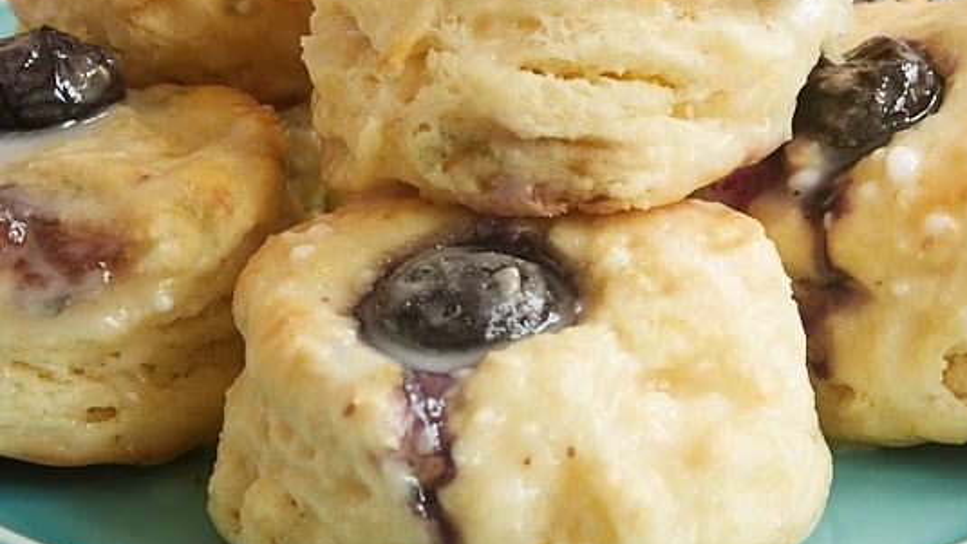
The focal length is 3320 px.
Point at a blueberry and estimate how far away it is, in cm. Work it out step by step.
Location: (465, 300)
Edges: (356, 322), (568, 279)
Size in pixels = √((568 - 356)² + (322 - 279)²) = 216 px
Actual size ≈ 1.7 cm
Depth = focal length · actual size / size in pixels = 3320 · 1.7 / 216 = 26.1 cm
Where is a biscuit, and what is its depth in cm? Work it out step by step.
Location: (519, 422)
Edges: (226, 411), (812, 405)
Size in pixels = √((812 - 226)² + (411 - 405)²) = 586 px
Actual size ≈ 4.6 cm
Depth = focal length · actual size / size in pixels = 3320 · 4.6 / 586 = 26.1 cm
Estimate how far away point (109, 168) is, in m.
0.284
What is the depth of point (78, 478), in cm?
28.1
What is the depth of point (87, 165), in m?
0.283
